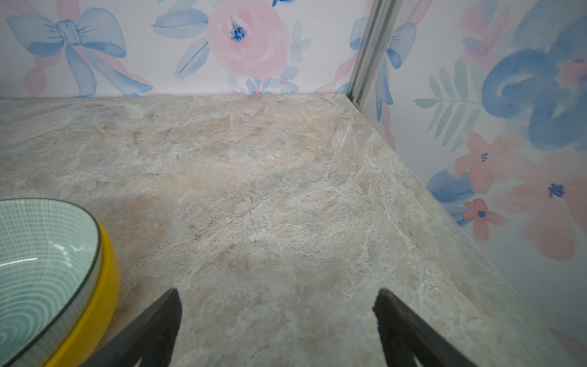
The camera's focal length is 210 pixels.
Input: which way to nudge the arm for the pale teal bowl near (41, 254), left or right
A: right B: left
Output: B
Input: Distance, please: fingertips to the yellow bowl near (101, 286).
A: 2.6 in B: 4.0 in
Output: B
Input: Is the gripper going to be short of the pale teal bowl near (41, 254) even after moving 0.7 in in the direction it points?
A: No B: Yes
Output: B
